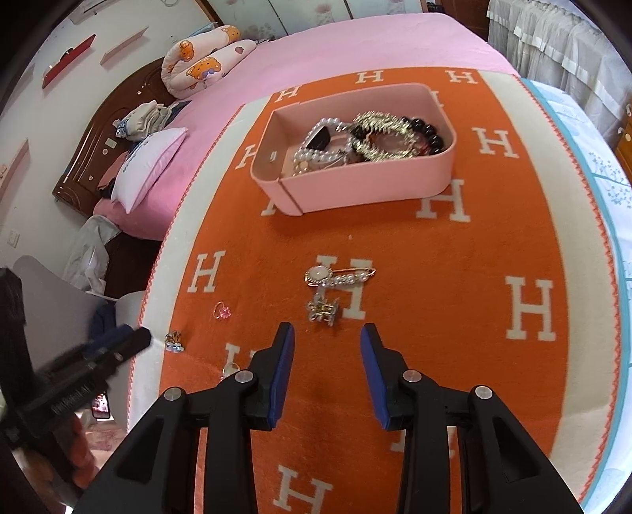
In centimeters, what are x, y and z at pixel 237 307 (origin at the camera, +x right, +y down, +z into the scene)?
(-7.8, 3.1, 20.2)

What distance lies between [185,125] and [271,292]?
3.754 feet

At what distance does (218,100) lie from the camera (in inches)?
32.54

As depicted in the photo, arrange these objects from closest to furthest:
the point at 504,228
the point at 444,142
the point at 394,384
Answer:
the point at 394,384
the point at 504,228
the point at 444,142

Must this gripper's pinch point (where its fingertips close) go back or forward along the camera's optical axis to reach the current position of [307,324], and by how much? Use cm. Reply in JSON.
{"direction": "forward", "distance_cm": 4.6}

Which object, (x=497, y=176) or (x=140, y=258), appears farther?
(x=140, y=258)

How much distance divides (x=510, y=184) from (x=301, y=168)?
7.84 inches

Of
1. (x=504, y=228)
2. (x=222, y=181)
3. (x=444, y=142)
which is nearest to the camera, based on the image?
(x=504, y=228)

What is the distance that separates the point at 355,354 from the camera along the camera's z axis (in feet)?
0.513

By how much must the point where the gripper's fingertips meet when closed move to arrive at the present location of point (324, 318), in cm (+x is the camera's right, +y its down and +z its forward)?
(-0.2, -0.4, 4.1)

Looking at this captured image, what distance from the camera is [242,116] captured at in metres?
0.361

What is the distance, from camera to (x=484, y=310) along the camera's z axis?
0.137m

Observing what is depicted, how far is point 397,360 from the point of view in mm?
87

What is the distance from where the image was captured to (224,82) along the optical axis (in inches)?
38.57

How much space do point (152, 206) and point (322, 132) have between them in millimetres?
765

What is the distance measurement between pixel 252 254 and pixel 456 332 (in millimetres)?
182

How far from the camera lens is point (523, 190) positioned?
153 millimetres

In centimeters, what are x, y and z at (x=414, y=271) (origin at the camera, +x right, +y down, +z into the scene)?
(6.2, 0.0, 16.4)

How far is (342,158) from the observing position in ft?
0.657

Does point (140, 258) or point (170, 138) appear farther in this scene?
point (140, 258)

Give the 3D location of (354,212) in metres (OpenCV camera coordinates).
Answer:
(0.023, -0.050, 0.199)

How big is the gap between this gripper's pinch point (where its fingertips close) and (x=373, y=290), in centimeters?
5.6

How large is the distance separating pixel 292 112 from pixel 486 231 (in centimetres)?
23.2

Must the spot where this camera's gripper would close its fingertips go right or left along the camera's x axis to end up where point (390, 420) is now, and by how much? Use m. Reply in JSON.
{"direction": "right", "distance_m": 0.019}

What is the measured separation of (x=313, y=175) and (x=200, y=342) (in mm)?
180

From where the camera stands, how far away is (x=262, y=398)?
7.0 cm

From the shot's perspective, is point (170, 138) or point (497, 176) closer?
point (497, 176)
